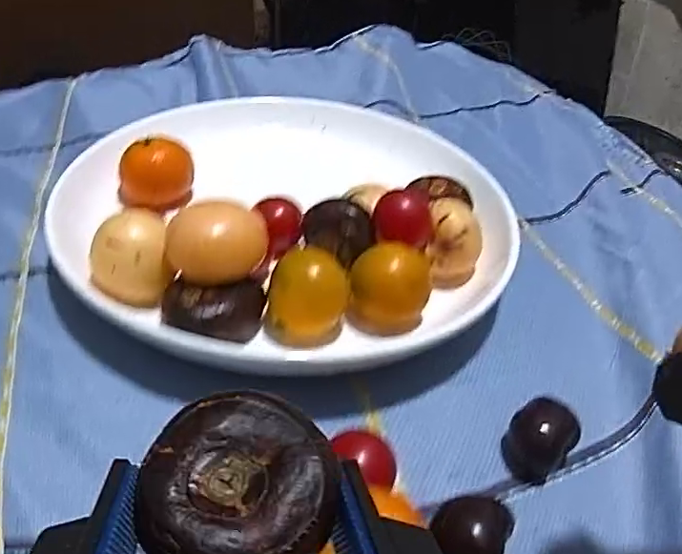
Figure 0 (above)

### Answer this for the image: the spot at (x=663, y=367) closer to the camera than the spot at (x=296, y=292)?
yes

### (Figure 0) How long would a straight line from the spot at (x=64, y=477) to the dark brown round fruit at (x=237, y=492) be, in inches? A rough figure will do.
Looks like 5 in.

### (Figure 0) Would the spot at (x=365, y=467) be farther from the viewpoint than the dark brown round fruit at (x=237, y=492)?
yes

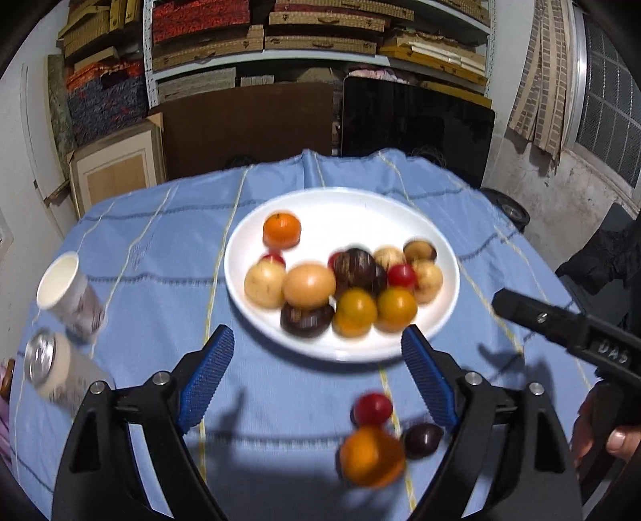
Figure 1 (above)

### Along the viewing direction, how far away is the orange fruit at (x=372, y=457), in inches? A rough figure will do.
It's about 4 in away.

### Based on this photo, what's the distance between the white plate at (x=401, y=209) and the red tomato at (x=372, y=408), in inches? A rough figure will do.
Somewhere around 10 in.

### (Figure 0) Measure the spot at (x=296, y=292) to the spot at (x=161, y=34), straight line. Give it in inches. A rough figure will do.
Estimated: 43 in.

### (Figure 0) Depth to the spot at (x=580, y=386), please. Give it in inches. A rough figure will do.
Depth: 11 in.

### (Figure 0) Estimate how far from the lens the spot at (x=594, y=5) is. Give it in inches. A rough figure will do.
The depth is 55 in.

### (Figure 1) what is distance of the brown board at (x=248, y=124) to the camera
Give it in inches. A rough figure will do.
Maybe 39 in.

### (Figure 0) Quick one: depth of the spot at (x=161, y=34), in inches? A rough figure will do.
I'd estimate 45 in.

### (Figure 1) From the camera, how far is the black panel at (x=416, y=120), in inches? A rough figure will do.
Somewhere near 40 in.

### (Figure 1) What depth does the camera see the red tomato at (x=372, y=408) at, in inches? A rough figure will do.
6 in from the camera.

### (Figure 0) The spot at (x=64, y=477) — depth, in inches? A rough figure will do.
Estimated at 8 in.

